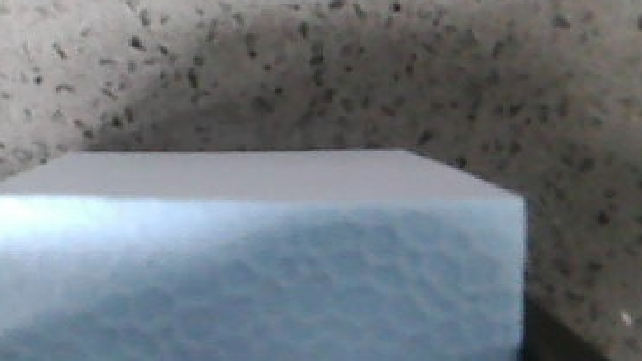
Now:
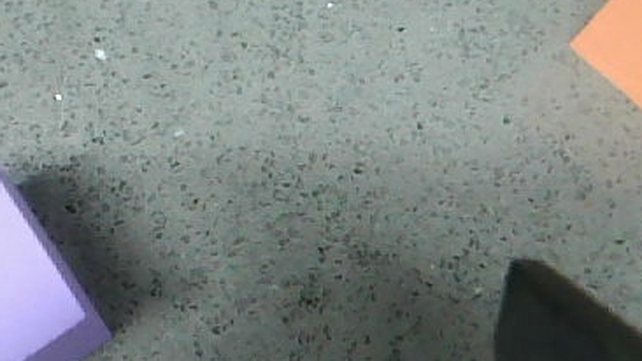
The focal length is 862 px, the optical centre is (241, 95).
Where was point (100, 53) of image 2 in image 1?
out of view
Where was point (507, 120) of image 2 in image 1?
out of view
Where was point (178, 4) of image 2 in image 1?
out of view
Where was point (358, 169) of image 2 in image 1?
out of view
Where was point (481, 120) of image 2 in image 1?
out of view
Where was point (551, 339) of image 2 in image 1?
on the gripper
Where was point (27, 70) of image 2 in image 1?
out of view
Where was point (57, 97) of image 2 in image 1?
out of view
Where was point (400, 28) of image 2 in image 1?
out of view
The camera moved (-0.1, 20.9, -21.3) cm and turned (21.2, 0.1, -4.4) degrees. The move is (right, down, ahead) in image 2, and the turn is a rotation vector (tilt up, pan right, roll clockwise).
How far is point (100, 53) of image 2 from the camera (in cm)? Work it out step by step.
In image 1: out of view, so can't triangulate
Estimated depth ≈ 30.3 cm
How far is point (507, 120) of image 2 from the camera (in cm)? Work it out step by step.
In image 1: out of view, so can't triangulate
Estimated depth ≈ 30.0 cm
